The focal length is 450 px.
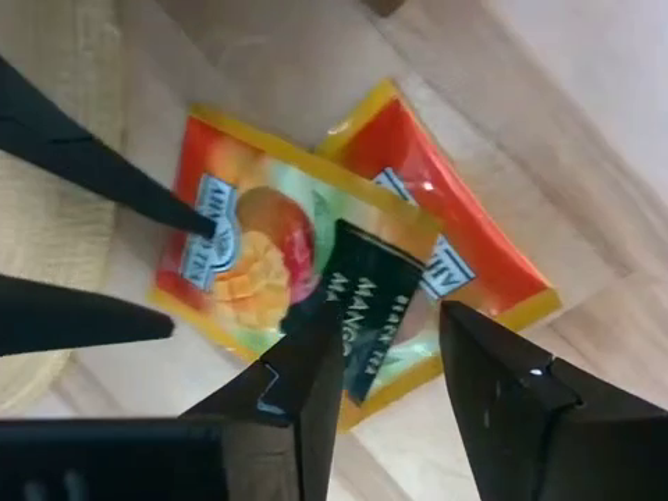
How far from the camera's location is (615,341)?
0.10 metres

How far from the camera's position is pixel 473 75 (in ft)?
0.32

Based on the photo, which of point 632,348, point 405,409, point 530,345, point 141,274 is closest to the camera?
point 530,345

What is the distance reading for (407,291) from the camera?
0.374 ft

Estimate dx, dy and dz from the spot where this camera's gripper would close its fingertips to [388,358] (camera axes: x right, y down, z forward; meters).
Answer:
(-0.001, 0.011, 0.013)

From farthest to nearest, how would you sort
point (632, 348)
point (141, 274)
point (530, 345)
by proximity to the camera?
point (141, 274), point (632, 348), point (530, 345)

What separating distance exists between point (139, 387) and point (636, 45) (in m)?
0.17

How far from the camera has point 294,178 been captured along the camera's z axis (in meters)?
0.12

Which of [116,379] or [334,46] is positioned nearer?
[334,46]

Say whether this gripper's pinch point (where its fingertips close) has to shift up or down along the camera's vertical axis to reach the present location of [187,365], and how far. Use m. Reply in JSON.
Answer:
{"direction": "down", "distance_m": 0.020}

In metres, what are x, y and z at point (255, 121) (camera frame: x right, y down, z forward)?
(-0.021, -0.034, 0.120)

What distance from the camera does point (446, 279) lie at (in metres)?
0.11

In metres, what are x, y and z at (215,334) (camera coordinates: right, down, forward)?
(-0.036, 0.026, 0.141)

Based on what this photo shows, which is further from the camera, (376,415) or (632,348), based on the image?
(376,415)

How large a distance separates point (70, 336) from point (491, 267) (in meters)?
0.10

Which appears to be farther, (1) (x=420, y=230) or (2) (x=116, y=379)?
(2) (x=116, y=379)

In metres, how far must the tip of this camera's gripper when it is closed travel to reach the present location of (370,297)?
0.01

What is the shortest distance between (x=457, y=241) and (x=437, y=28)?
1.90 inches

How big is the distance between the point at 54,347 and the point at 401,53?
0.336ft

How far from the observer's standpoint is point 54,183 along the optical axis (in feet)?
0.50

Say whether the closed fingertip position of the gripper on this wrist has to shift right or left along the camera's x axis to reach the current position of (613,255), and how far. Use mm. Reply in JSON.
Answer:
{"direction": "right", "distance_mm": 47}

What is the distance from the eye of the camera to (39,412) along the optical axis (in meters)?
0.19

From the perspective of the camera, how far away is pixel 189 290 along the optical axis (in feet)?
0.45

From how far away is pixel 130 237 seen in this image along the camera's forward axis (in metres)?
0.15

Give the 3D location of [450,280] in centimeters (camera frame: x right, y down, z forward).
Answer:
(2.9, 0.7, 11.1)

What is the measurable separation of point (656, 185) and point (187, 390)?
147 millimetres

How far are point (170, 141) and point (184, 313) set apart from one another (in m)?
0.05
